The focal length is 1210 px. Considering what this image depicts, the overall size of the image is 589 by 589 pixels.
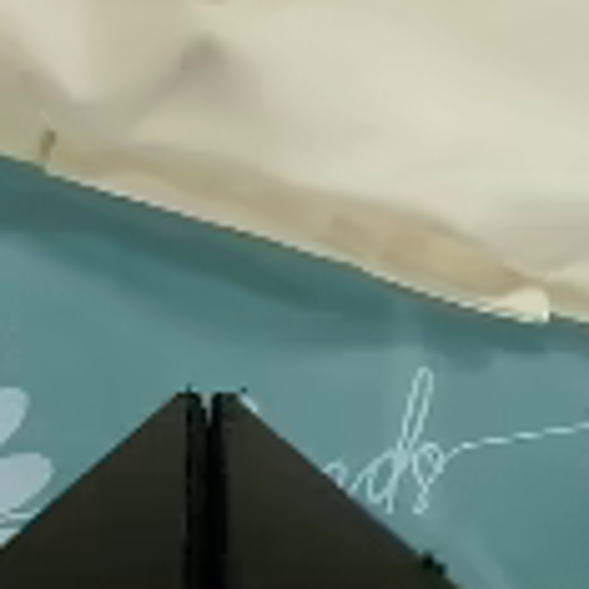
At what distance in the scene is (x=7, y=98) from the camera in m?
0.283

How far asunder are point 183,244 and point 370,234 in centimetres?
5.1

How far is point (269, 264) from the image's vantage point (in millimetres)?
343

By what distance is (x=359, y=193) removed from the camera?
317mm

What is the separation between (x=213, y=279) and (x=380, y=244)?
0.047m

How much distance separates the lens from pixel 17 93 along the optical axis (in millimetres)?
282

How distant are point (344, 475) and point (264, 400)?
36 mm

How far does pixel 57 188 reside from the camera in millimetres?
308

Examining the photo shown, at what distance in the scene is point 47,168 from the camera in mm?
301

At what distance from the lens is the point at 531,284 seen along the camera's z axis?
36.5 centimetres

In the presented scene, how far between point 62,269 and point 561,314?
0.540 ft

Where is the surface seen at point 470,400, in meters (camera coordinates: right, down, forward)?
(0.055, 0.033, 0.384)

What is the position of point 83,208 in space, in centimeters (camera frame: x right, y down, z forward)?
(-5.5, -2.2, 31.2)

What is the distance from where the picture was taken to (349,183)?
31.5 centimetres

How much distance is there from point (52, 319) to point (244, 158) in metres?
0.064

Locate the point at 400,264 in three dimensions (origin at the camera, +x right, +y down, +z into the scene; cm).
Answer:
(3.0, -0.9, 34.5)

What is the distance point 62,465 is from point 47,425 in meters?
0.012

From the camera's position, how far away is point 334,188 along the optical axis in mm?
315
